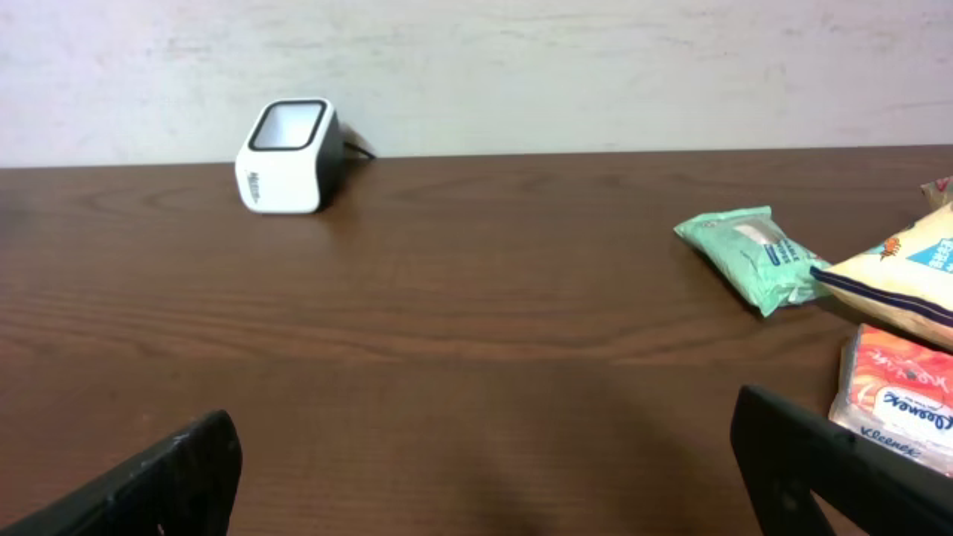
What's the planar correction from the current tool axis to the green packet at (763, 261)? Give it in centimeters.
It's 21 centimeters to the right and 7 centimeters down.
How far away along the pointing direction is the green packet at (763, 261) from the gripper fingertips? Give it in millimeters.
About 247 millimeters along the axis.
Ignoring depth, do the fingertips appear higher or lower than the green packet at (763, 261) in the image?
The fingertips are lower in the image.
